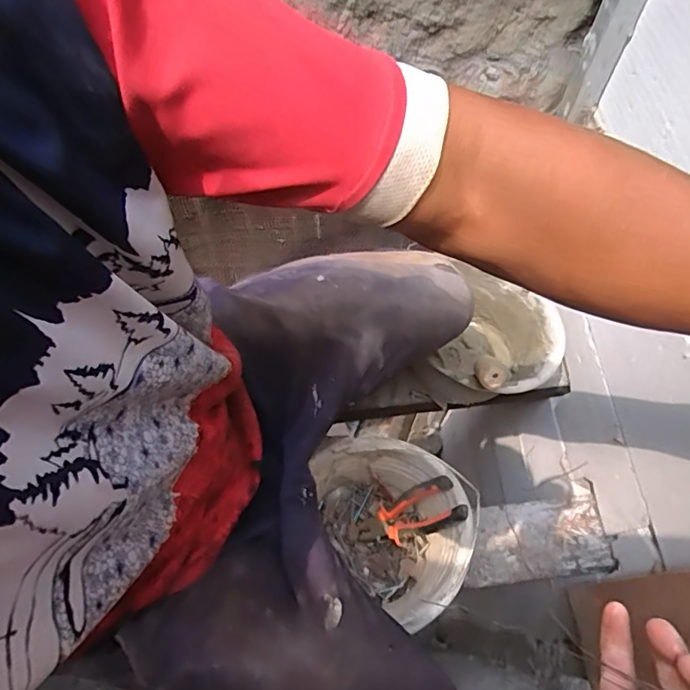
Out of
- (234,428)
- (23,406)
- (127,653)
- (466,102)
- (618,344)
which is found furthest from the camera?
(618,344)

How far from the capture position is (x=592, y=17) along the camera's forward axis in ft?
2.325

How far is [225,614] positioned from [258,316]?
291 mm

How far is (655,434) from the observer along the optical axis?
67.1cm

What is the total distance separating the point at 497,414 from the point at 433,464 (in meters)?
0.898

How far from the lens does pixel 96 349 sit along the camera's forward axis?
9.77 inches

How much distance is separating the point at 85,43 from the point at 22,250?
0.260 ft

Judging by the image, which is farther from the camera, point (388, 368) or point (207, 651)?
point (388, 368)

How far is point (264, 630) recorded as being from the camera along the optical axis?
1.496 feet

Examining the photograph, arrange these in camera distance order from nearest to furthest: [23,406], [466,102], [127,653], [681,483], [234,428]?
[23,406] < [466,102] < [127,653] < [234,428] < [681,483]

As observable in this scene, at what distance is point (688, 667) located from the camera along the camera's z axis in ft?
0.866

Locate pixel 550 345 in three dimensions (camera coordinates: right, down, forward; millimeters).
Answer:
(317, 1, 805)

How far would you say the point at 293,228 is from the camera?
3.219 ft

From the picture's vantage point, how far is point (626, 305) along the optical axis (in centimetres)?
26.6

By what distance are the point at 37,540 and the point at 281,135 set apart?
219mm

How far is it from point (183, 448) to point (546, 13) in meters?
0.737

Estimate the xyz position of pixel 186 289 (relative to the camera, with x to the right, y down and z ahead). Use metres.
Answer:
(-0.095, -0.034, 0.313)

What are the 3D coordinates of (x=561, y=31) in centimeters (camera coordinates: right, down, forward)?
(30.2, -43.7, 72.7)

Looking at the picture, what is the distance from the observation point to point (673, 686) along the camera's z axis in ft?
0.922

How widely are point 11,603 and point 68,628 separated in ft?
0.166

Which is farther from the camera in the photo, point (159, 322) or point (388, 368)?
point (388, 368)

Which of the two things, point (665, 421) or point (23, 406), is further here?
point (665, 421)

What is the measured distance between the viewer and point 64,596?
290mm
